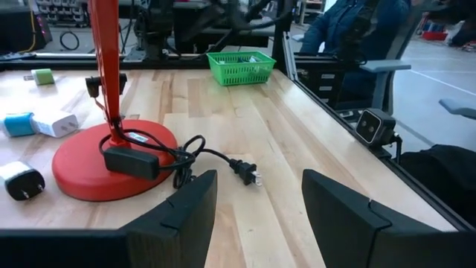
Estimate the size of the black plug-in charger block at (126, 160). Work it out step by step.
Real size: about 6.1 cm
Endpoints: (103, 155), (158, 168)
Size in pixels = sqrt((158 - 103)^2 + (168 - 155)^2) = 57 px
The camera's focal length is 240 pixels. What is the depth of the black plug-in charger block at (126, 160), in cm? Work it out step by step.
Distance from the camera = focal length * real size / size in pixels = 240 * 6.1 / 57 = 25.7 cm
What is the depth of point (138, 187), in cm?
26.7
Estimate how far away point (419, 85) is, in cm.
316.0
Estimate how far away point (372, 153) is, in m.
0.37
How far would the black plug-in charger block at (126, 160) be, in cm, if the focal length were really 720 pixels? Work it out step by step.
Distance from the camera = focal length * real size / size in pixels = 720 * 6.1 / 57 = 77.1 cm
